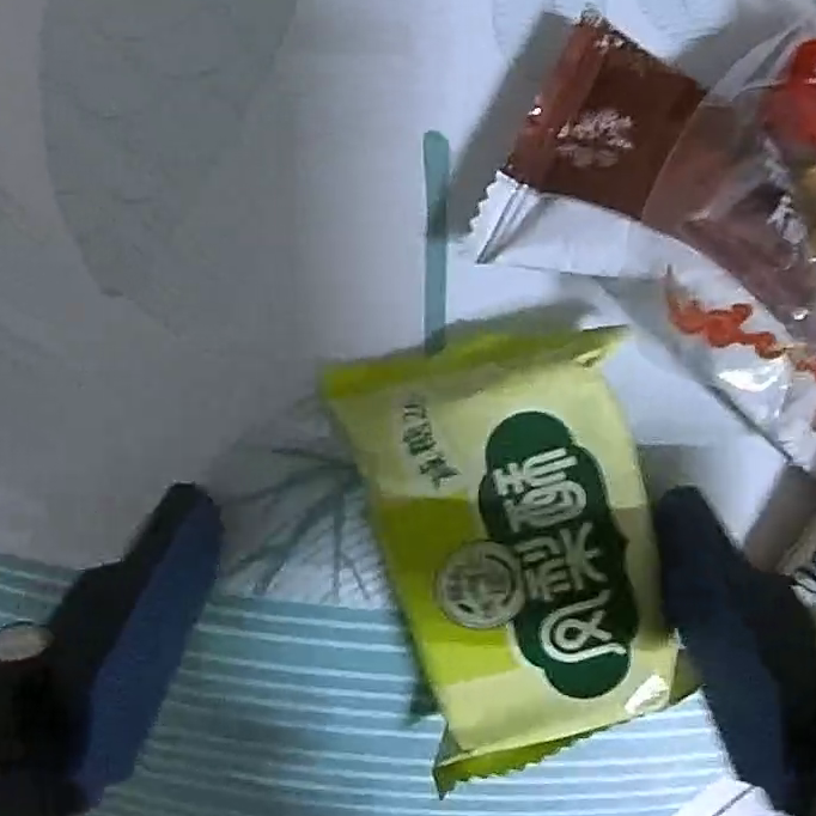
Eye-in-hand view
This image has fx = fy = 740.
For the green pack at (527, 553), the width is 1.6 inches.
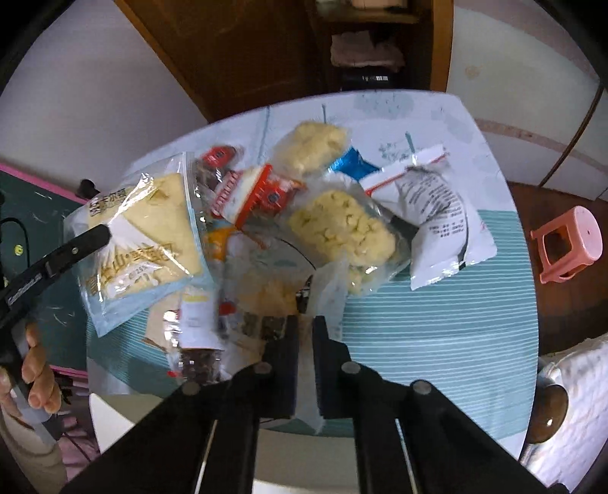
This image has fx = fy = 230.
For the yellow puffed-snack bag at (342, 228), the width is 2.4 inches.
